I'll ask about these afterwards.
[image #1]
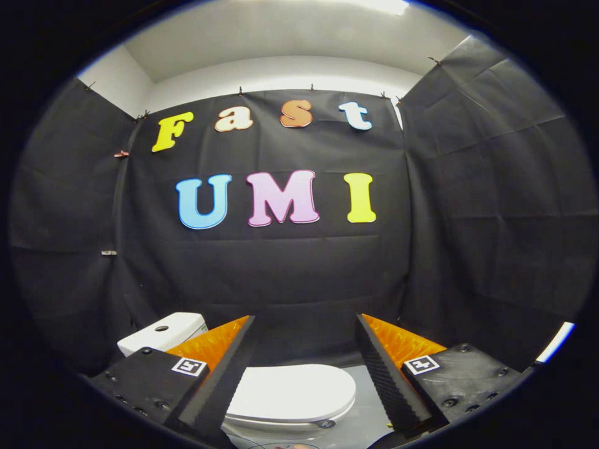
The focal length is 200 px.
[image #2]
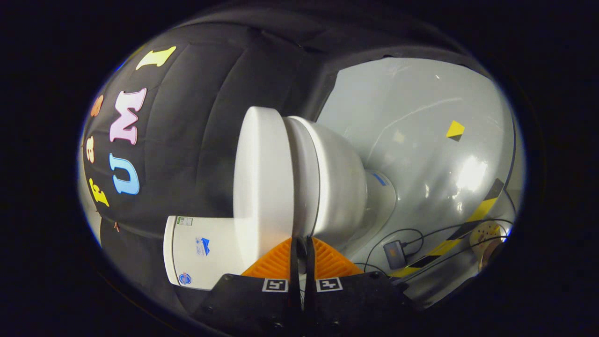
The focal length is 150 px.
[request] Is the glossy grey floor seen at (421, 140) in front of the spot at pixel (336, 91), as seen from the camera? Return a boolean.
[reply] true
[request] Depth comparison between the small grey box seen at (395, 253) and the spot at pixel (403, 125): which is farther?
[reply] the spot at pixel (403, 125)
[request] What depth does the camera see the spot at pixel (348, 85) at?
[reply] 56.8 centimeters
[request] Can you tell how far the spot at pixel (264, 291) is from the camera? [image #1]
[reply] 92.1 centimeters
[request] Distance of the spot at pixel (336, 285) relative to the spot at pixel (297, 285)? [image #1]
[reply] 19.4 centimeters
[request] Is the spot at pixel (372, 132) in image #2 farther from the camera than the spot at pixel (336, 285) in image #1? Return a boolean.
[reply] false
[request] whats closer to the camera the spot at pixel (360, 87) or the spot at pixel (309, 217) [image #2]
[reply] the spot at pixel (309, 217)
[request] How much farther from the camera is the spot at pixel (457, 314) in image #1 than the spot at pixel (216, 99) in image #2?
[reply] 10.1 centimeters
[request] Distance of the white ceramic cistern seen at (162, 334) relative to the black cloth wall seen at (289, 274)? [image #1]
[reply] 65.5 centimeters
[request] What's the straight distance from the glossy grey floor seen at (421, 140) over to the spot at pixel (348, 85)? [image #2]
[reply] 45.4 centimeters
